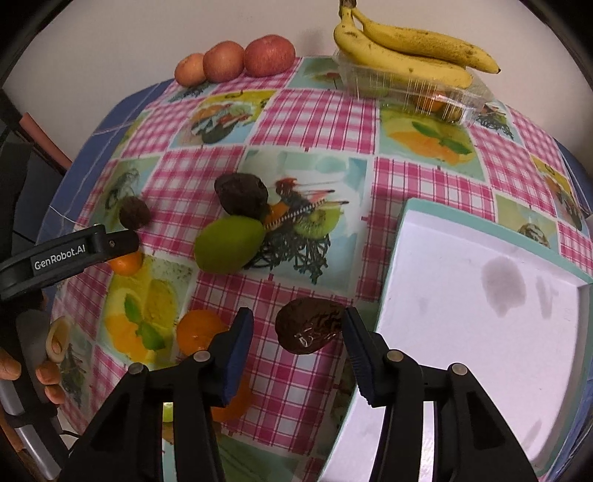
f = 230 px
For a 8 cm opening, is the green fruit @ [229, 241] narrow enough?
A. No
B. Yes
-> B.
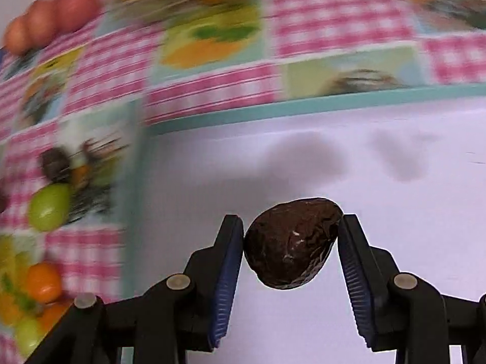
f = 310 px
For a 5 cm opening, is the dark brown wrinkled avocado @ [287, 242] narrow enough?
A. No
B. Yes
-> B.
